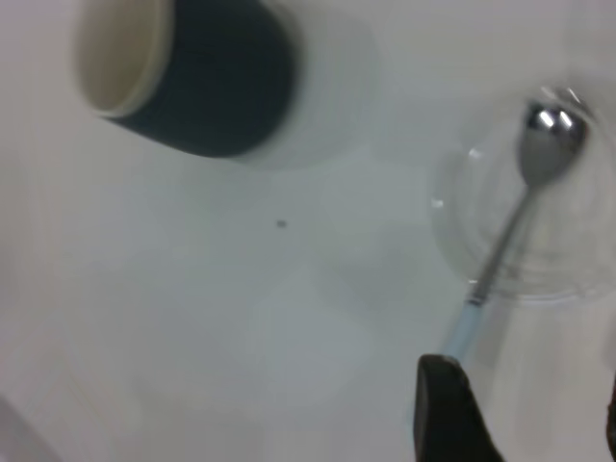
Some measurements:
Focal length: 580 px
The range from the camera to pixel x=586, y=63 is nine inches.
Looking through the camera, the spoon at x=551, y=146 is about nine inches away.
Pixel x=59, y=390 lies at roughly eighteen inches from the camera.
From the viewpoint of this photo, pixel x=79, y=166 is eighteen inches away.
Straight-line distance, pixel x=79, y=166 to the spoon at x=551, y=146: fourteen inches.
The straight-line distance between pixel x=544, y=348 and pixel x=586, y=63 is five inches.
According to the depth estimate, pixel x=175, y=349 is fifteen inches from the camera.
